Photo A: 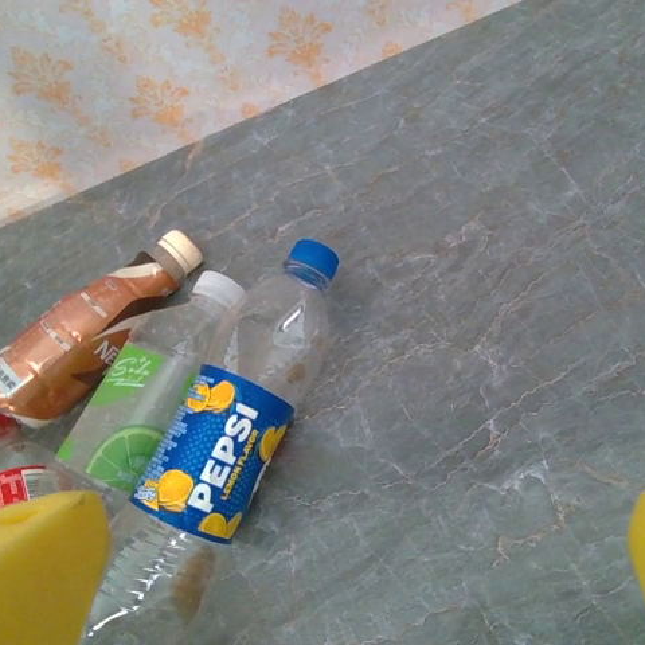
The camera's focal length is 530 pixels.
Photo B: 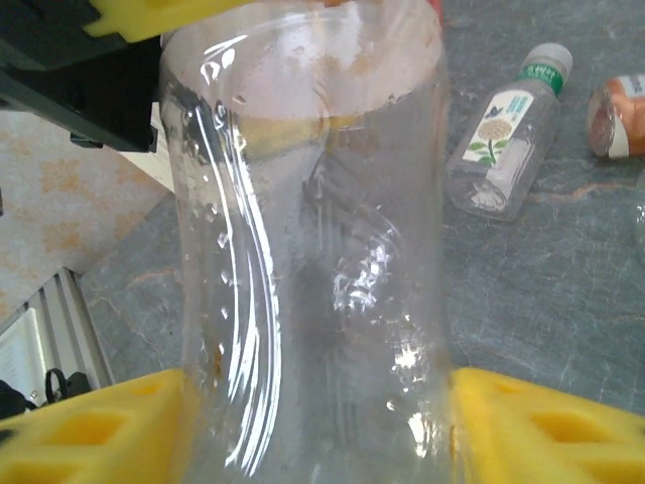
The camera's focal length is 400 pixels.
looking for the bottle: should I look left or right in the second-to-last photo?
left

